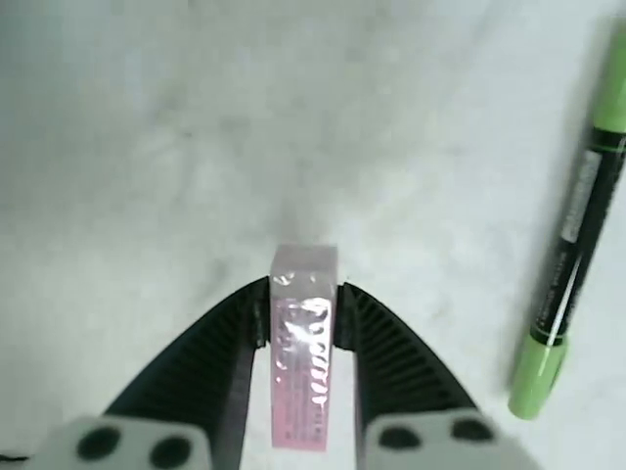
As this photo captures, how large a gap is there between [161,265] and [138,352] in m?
0.047

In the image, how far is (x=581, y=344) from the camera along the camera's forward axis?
0.168 metres

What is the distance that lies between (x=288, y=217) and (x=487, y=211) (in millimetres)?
67

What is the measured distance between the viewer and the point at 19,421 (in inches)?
8.24

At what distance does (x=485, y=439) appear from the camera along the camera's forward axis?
7.6cm

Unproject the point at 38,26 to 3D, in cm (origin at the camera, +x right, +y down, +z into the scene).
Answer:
(-8.3, -6.1, 12.8)

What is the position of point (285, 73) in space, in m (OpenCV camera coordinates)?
(-0.011, -0.047, 0.130)

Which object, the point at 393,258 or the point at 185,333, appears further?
the point at 393,258

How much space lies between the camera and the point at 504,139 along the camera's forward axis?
0.135 meters

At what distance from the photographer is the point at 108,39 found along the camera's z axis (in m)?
0.129

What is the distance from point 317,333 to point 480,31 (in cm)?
9.5

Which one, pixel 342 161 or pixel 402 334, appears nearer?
pixel 402 334

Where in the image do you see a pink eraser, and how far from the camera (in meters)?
(302, 343), 0.126 meters

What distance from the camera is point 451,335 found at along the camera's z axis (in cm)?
17.0

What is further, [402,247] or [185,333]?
[402,247]

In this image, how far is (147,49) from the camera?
0.425 ft

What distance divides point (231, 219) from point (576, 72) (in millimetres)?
115

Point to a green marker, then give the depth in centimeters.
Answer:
(572, 225), 14.4 centimeters

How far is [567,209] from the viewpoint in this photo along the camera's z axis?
14.4cm
